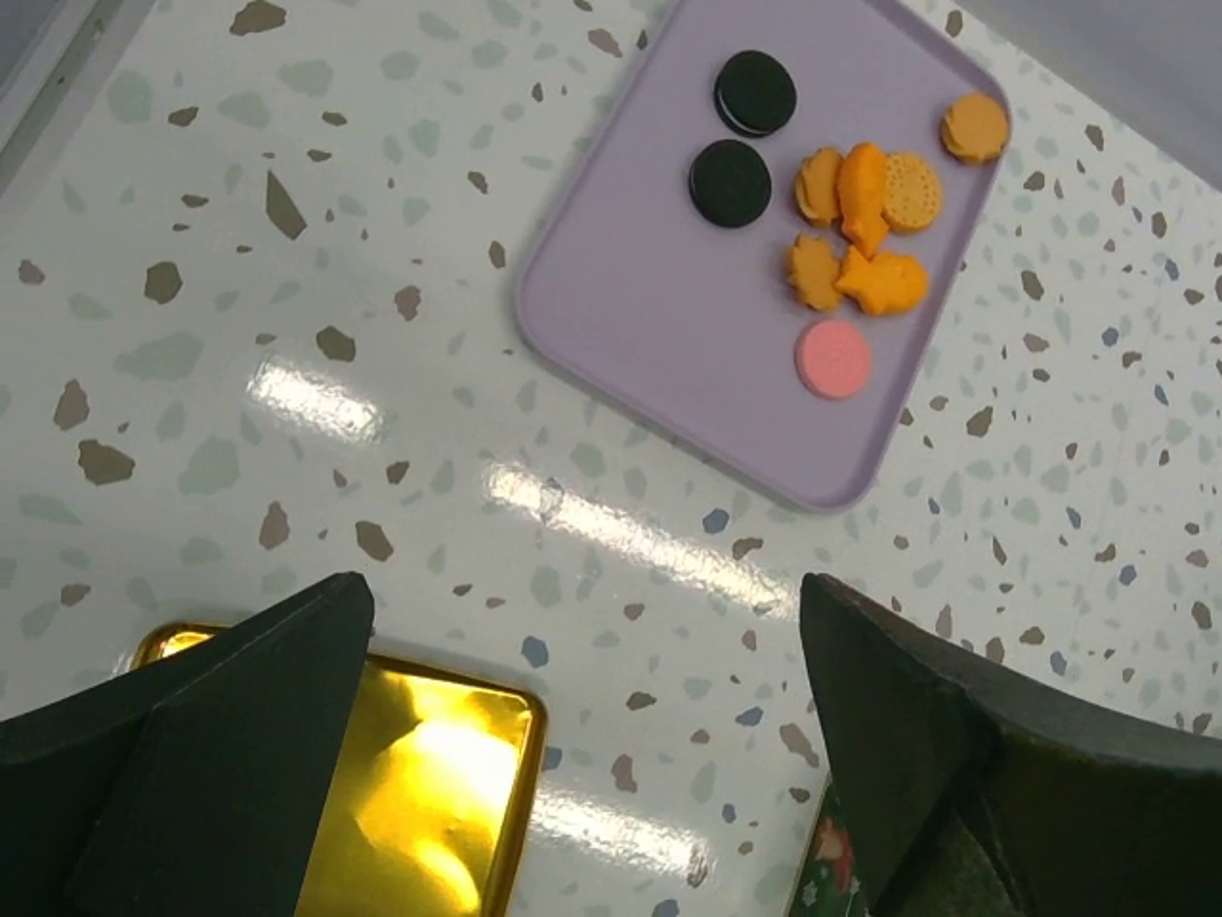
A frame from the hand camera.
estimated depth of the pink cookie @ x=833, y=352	41.2 cm
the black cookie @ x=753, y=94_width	4.5 cm
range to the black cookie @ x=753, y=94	40.7 cm
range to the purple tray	39.1 cm
